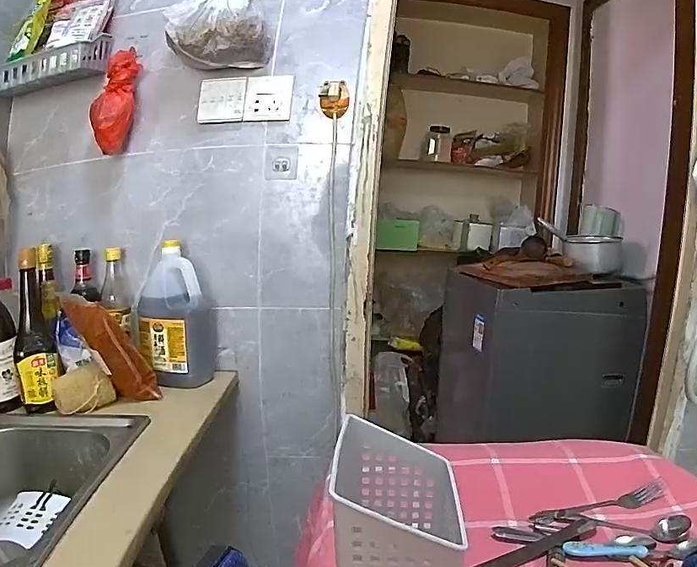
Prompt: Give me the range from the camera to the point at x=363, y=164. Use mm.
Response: About 925 mm

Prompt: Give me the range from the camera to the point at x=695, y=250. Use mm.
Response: About 927 mm

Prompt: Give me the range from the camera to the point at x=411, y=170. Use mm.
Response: About 2262 mm

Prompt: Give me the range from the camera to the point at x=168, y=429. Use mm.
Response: About 704 mm

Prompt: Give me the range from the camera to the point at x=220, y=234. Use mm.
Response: About 935 mm

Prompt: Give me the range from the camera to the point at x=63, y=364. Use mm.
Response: About 807 mm

